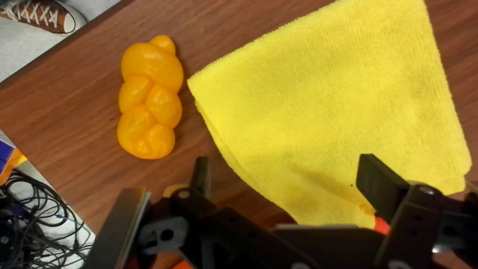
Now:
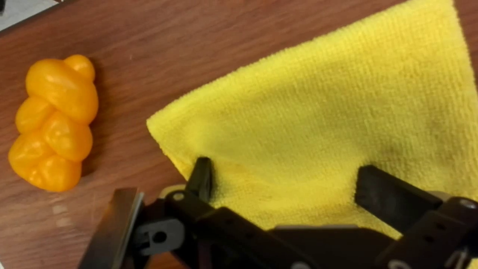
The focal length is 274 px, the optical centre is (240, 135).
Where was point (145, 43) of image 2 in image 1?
[212, 15]
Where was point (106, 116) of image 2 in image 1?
[186, 86]
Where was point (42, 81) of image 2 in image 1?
[140, 61]
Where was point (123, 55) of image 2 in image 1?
[194, 29]
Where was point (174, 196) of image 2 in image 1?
on the gripper
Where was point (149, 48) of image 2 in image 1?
[216, 19]
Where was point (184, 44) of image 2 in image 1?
[245, 9]
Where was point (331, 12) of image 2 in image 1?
out of view
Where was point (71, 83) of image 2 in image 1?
[163, 58]
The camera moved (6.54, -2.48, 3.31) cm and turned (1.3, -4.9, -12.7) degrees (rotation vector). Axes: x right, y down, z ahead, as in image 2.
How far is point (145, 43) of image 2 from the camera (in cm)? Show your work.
Match in image 1: (212, 15)
Lens distortion: small
Corrected for the turn = (212, 15) rotated by (-1.3, 4.9, 12.7) degrees = (262, 22)
Parallax in x = 262 - 145 = 117 px
Pixels from centre = 262 - 240 = 22 px
Depth = (focal length * move right - pixels from centre * move ahead) / parallax = (274 * 6.54 - 22 * 3.31) / 117 = (1791.96 - 72.82) / 117 = 1719.14 / 117 = 14.7 cm
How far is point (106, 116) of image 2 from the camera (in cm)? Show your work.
Match in image 1: (186, 86)
Lens distortion: small
Corrected for the turn = (186, 86) rotated by (-1.3, 4.9, 12.7) degrees = (221, 85)
Parallax in x = 221 - 106 = 115 px
Pixels from centre = 221 - 240 = -19 px
Depth = (focal length * move right - pixels from centre * move ahead) / parallax = (274 * 6.54 - (-19) * 3.31) / 115 = (1791.96 - (-62.89)) / 115 = 1854.85 / 115 = 16.1 cm
